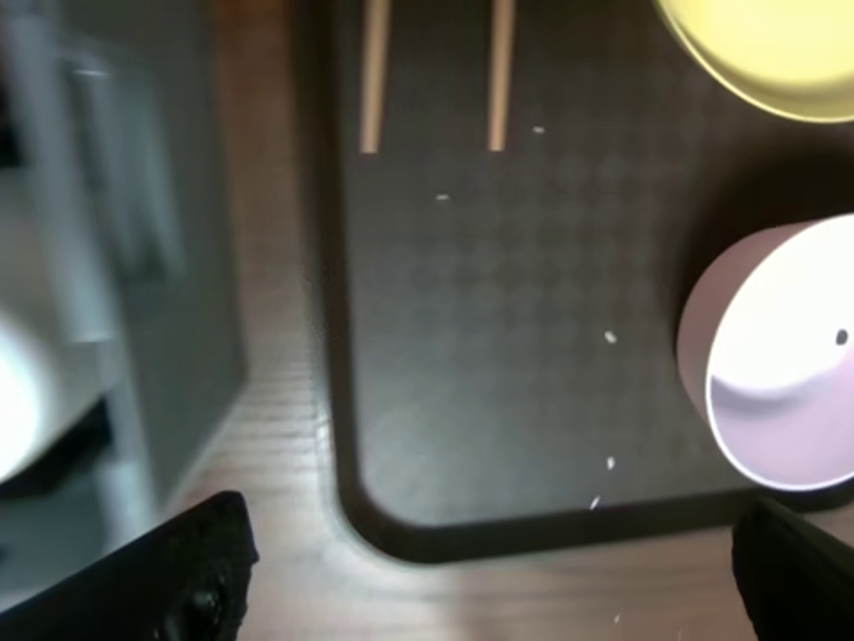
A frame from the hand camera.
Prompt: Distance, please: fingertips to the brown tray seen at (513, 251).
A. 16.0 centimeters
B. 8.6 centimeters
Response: A

